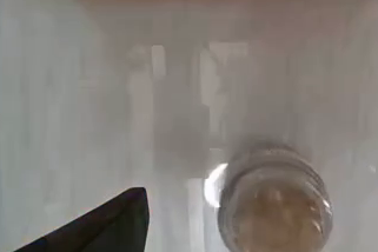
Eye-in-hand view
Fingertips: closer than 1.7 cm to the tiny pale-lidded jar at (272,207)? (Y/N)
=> N
